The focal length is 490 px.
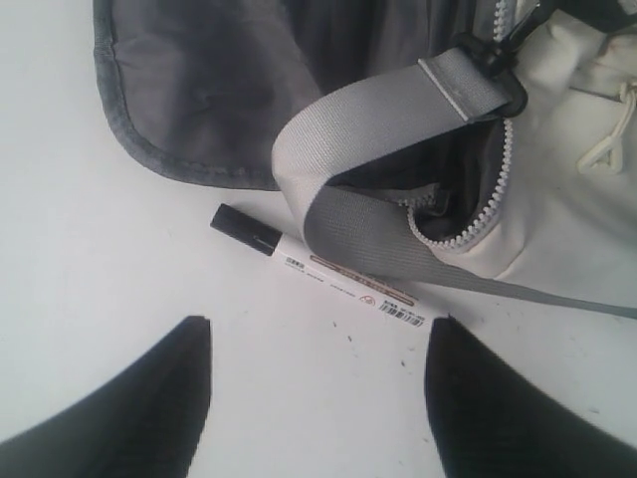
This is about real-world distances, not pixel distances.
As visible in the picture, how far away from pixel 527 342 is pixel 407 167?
12.0 centimetres

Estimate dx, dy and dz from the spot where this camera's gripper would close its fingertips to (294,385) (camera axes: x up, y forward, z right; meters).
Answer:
(-0.054, 0.130, -0.014)

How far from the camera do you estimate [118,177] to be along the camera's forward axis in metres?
0.244

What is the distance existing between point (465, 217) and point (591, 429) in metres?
0.160

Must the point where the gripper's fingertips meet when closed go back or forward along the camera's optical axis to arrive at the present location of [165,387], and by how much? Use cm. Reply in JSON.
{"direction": "back", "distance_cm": 3.6}

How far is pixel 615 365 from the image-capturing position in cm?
28.3

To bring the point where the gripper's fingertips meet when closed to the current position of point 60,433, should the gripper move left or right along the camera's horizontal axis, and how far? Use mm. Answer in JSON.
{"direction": "left", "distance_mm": 37}

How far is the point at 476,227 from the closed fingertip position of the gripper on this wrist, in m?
0.114

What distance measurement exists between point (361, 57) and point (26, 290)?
0.199m

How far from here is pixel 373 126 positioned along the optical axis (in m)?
0.202

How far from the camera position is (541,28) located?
225 mm

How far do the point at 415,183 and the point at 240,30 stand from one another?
0.383 ft

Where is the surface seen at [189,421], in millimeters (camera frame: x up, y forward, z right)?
(-41, 99, -26)

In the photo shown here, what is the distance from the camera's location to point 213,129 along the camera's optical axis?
0.786 ft

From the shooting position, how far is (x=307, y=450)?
249 mm

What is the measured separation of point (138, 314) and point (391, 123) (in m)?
0.151

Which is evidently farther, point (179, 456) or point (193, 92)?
point (193, 92)

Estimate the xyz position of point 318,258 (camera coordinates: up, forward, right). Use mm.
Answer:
(-21, 246, 0)

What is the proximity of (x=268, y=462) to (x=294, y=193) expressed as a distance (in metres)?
0.136

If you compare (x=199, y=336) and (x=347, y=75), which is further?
(x=347, y=75)

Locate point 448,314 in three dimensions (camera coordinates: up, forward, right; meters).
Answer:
(-0.052, 0.266, 0.070)

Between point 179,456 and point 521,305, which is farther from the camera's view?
point 521,305

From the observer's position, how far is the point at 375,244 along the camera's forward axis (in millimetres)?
250

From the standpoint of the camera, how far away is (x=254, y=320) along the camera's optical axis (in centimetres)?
24.9

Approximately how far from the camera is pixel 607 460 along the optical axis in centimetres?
6.5
